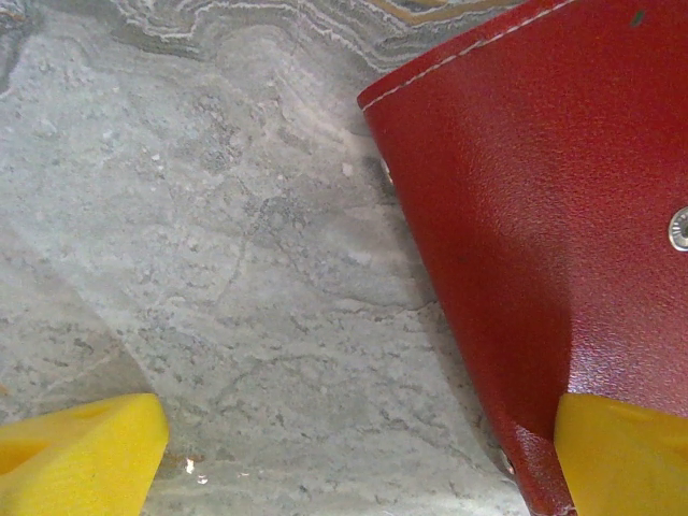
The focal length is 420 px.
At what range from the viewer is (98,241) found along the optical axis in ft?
0.29

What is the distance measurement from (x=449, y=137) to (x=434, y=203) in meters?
0.01

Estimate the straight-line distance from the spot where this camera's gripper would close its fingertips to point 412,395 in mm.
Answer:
15

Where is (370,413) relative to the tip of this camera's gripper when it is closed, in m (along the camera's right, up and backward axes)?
(0.004, -0.001, -0.006)

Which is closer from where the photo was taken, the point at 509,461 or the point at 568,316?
the point at 568,316

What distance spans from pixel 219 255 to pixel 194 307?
0.01m

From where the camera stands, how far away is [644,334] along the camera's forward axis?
8.4 cm

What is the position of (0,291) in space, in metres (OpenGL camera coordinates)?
(-0.074, -0.007, -0.088)

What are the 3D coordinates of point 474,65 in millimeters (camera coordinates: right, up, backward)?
(23, 36, -78)

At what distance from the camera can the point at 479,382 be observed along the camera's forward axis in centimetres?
9.0

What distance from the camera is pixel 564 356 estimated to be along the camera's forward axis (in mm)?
85

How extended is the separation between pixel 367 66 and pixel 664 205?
0.218 ft

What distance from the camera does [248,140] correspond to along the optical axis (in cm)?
9.1

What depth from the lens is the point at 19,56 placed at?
85mm

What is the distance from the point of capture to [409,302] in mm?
98

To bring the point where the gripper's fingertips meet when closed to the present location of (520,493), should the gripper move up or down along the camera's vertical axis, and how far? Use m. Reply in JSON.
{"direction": "down", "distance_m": 0.024}

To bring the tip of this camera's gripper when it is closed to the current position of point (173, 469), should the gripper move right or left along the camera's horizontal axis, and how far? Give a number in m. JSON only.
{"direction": "left", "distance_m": 0.041}

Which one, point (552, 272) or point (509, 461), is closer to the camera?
point (552, 272)

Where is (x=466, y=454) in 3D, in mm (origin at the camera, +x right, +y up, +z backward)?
(28, -48, -102)

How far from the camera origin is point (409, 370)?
0.325 feet

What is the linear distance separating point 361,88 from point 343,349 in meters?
0.06

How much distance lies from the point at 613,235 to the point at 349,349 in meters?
0.06

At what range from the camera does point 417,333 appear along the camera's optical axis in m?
0.10

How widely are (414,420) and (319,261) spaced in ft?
0.14
